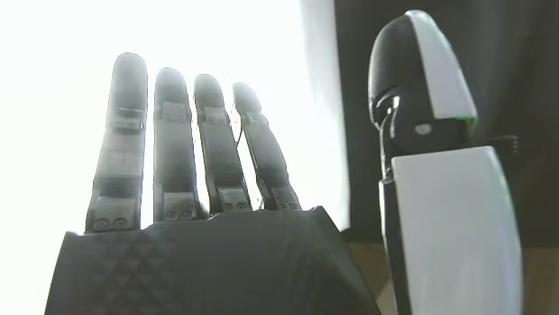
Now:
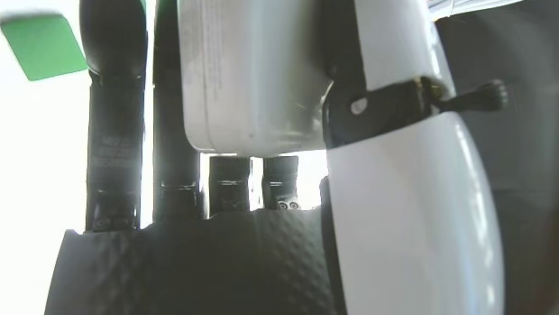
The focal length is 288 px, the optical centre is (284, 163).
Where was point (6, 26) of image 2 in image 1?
out of view
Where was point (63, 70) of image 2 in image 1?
out of view
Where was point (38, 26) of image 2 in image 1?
out of view
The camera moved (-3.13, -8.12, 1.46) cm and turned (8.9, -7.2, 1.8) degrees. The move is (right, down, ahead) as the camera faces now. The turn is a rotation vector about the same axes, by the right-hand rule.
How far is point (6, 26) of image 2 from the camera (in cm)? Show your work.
Same point in image 1: out of view, so can't triangulate
Depth by eye ≈ 14.8 cm
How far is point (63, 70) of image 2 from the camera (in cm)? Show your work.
Same point in image 1: out of view, so can't triangulate
Depth by eye ≈ 16.3 cm
